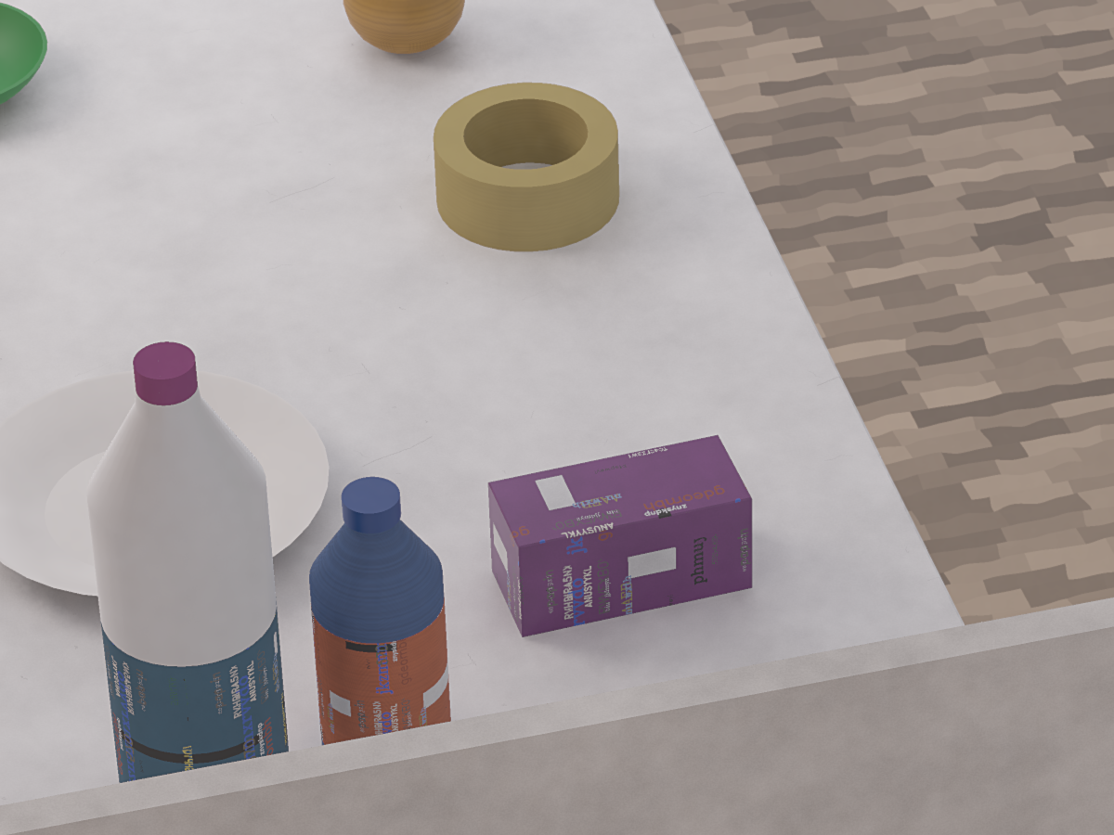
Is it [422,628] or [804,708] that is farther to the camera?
[422,628]

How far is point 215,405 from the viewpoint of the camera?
8.824 feet

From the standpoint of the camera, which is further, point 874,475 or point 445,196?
point 445,196

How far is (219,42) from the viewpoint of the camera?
3018 mm

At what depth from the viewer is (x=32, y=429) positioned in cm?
267.3

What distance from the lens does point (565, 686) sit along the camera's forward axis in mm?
2512

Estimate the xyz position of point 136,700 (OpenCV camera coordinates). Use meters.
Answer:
(-0.209, 0.141, 2.321)

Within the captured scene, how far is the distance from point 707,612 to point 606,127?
408 mm

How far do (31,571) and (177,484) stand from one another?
34.5cm

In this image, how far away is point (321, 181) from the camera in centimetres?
289.1

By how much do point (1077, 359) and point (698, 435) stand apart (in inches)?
60.12

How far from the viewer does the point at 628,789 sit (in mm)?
2179

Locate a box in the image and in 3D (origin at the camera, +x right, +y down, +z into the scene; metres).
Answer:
(621,535), at (0.035, 0.064, 2.520)

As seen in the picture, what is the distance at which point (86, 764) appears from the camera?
2.472m

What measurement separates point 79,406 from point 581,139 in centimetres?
37.7

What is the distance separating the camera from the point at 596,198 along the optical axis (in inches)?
111.25

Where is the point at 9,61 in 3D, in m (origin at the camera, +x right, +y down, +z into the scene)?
(-0.351, -0.228, 2.993)

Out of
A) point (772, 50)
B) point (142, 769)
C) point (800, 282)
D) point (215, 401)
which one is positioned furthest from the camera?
point (772, 50)
